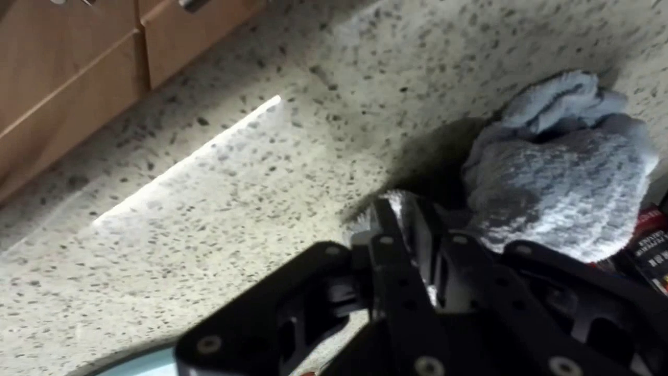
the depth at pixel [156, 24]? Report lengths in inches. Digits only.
10.0

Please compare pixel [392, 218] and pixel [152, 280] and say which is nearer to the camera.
pixel [392, 218]

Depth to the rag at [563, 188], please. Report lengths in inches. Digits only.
6.2

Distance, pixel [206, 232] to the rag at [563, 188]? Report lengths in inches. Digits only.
6.2

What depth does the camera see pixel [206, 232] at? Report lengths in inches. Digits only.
7.1

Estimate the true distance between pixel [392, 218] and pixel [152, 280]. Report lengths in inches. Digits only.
5.1

